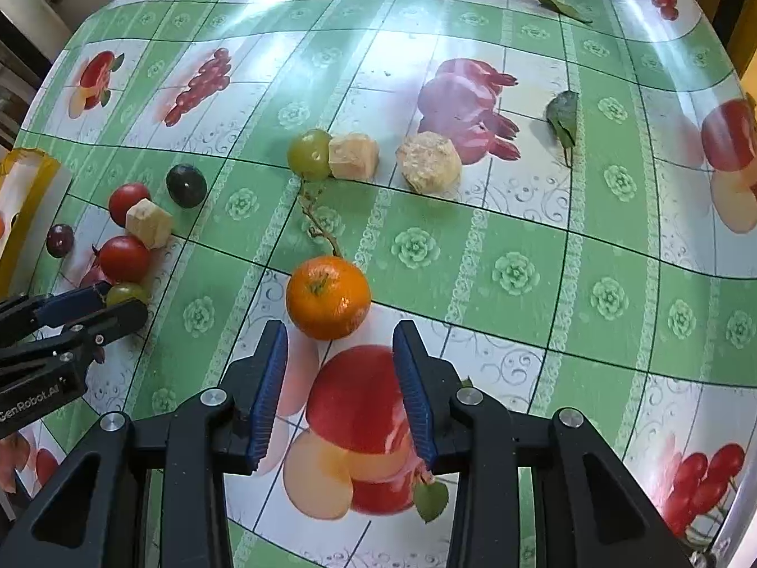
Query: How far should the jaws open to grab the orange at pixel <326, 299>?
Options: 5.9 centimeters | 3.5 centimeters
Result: 3.5 centimeters
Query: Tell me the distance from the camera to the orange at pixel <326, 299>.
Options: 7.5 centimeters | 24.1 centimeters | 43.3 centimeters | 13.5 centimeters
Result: 13.5 centimeters
